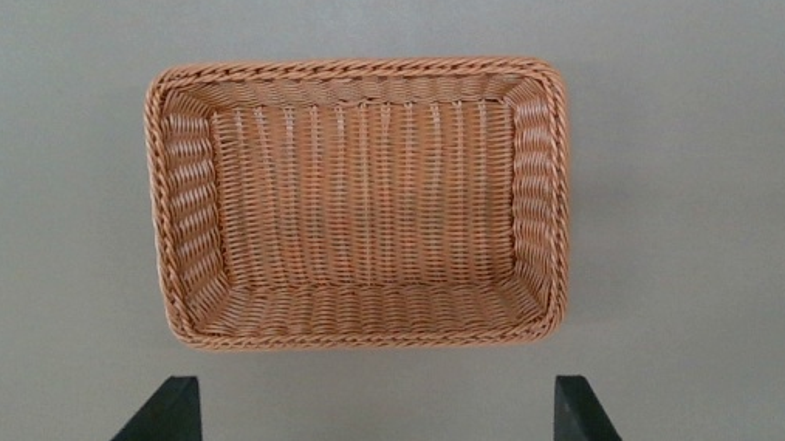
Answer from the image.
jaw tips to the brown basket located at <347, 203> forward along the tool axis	39 cm
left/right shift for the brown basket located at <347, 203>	left: 5 cm
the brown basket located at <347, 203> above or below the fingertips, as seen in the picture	above
